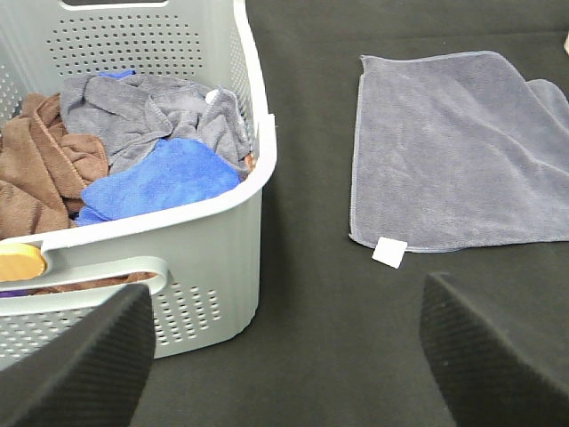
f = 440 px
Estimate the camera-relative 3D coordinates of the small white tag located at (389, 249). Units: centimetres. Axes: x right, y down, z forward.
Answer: (10.6, 5.5, 43.5)
